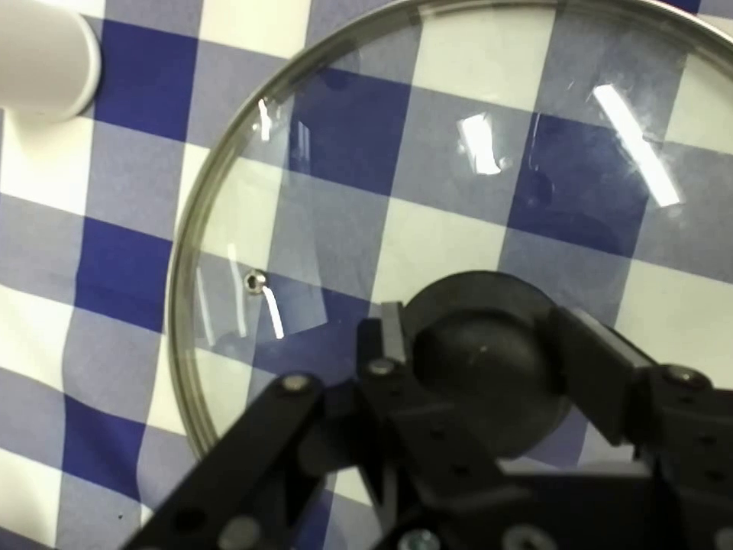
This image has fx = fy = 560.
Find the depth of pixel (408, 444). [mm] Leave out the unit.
94
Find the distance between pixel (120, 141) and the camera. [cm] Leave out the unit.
23.5
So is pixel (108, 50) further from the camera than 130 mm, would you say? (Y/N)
Y
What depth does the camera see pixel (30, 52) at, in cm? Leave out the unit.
20.4
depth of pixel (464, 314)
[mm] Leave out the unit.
153
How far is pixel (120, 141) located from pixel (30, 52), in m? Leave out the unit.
0.044
